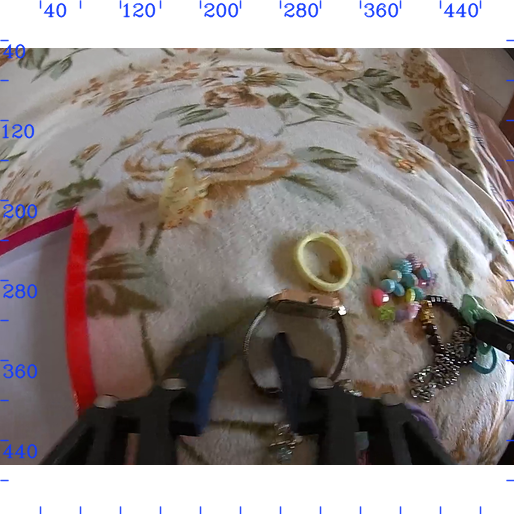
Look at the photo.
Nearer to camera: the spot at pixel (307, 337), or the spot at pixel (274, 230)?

the spot at pixel (307, 337)

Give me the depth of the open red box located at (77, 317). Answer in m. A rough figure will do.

0.09 m

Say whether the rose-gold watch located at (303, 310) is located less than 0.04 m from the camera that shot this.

no

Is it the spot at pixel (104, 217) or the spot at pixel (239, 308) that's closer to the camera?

the spot at pixel (239, 308)

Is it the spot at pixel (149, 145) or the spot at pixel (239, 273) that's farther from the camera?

the spot at pixel (149, 145)

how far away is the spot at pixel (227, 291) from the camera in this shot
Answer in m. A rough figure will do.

0.11 m

